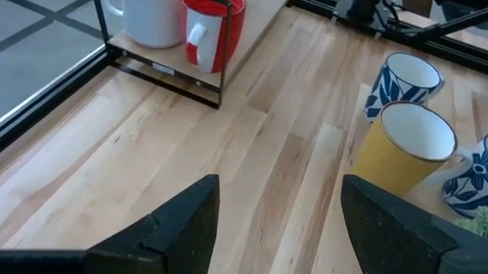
Can you tell me the distance from the gripper's fingers to the blue mug located at (408, 82)? Give it in cm. 43.9 cm
The yellow mug located at (404, 160) sits on which side of the fingers, left or right? right
What's the along-axis gap between the gripper tips and the yellow mug located at (404, 160)? Give it in cm. 22.7 cm
